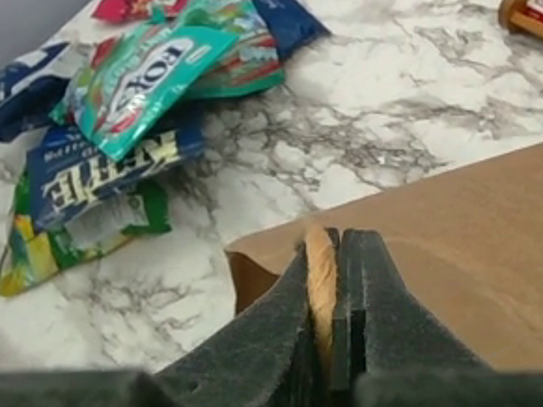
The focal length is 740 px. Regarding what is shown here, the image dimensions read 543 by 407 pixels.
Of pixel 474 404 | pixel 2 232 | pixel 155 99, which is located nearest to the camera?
pixel 474 404

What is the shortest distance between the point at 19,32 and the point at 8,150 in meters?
0.18

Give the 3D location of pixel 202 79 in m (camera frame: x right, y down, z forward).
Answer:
(-0.057, -0.105, 0.627)

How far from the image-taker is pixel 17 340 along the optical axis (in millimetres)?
619

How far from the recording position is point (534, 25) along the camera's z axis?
0.58m

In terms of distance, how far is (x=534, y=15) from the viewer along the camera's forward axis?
0.58 meters

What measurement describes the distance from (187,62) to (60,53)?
0.20 meters

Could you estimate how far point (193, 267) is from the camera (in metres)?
0.60

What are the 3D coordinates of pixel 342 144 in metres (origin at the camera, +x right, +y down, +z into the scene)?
(0.060, -0.049, 0.611)

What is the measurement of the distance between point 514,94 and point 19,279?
17.07 inches

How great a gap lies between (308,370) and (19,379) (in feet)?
0.15

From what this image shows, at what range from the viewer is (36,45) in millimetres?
885

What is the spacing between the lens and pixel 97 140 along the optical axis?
585mm

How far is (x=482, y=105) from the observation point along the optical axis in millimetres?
580

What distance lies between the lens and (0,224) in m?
0.70

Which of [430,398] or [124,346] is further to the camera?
[124,346]

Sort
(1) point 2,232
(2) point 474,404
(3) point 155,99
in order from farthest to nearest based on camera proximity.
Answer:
(1) point 2,232 > (3) point 155,99 > (2) point 474,404

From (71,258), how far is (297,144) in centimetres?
20.7

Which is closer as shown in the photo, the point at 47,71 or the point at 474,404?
the point at 474,404

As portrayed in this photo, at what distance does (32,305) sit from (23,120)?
16.3 cm

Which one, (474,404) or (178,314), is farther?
(178,314)

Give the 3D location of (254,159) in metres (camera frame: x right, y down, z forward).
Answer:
(-0.013, -0.038, 0.638)

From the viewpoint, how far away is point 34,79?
70.2 centimetres
